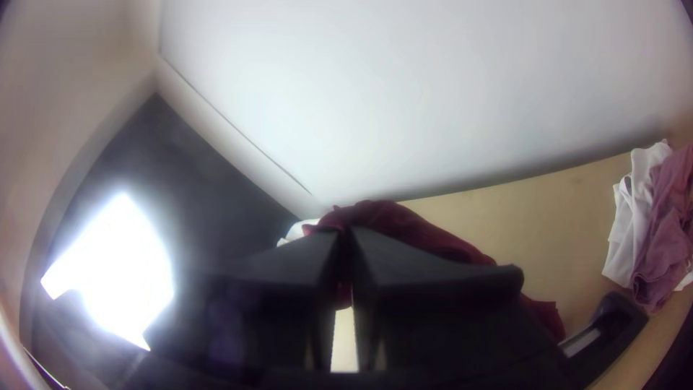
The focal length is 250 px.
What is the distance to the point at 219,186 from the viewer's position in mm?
1640

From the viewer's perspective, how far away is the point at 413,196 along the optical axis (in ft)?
3.18

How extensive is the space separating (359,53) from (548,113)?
50.3 centimetres

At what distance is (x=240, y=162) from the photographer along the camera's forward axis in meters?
1.61

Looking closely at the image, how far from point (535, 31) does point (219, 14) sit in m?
0.91

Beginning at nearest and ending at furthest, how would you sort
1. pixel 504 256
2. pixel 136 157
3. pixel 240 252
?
1. pixel 504 256
2. pixel 136 157
3. pixel 240 252

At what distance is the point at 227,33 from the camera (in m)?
0.71

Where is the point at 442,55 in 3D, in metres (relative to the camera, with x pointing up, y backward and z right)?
(0.248, -0.492, 0.214)

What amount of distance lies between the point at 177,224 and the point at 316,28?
157.6 cm

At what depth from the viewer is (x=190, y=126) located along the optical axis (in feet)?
5.09

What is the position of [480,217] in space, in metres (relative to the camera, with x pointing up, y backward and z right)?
(-0.124, -0.532, 0.323)

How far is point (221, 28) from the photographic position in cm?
70.6

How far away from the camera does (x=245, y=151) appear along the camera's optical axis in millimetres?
1405

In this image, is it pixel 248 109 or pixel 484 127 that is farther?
pixel 248 109

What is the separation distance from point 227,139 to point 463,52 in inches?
54.35

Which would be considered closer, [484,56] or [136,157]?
[484,56]

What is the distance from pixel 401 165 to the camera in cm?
86.2

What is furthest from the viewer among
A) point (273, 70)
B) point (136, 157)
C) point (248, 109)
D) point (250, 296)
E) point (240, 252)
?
point (240, 252)

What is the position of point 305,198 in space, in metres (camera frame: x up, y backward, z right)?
(-0.202, -1.522, -0.257)

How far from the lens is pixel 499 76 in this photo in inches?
17.99

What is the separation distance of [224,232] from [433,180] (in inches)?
58.38

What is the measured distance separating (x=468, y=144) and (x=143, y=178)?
1862 mm

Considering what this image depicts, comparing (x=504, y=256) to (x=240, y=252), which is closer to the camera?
(x=504, y=256)
